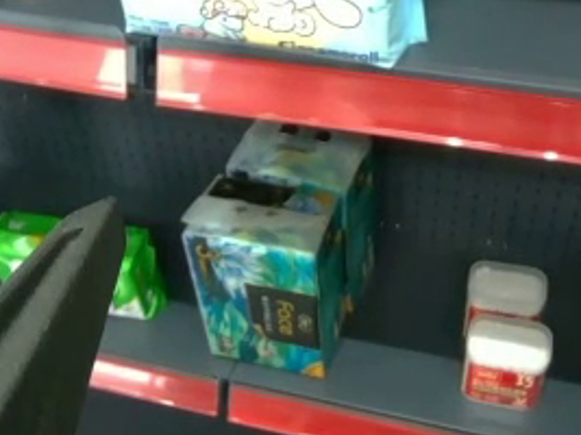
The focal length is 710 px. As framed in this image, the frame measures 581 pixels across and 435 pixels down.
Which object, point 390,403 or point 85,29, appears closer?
point 85,29

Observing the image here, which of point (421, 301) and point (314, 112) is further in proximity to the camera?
point (421, 301)

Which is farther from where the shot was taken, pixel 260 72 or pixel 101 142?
pixel 101 142

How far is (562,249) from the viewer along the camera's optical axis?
32.92 inches

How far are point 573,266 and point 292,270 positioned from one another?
38.9 cm

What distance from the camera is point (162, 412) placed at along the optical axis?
3.692 ft

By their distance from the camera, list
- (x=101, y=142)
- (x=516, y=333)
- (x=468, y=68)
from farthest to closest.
1. (x=101, y=142)
2. (x=516, y=333)
3. (x=468, y=68)

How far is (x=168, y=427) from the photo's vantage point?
1.105 m

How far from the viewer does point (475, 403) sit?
725 millimetres

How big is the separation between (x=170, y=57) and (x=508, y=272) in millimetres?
442

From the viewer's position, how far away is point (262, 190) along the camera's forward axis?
0.706 m

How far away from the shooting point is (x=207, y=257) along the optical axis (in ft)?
2.244

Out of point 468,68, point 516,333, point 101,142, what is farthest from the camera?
point 101,142

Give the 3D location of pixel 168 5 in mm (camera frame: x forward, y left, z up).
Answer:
(497, 81, 143)

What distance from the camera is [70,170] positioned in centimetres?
100.5

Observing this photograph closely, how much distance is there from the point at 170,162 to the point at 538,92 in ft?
1.924

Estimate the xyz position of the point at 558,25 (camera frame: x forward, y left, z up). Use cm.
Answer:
(51.0, -19.6, 14.0)

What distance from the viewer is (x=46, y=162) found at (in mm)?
1012

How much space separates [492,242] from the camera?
86.1 centimetres

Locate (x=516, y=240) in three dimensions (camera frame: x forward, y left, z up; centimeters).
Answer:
(84.8, -27.7, -2.9)

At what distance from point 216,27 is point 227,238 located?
0.226 m

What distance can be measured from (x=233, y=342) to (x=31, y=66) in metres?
0.350

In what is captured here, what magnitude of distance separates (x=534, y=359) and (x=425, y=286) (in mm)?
190
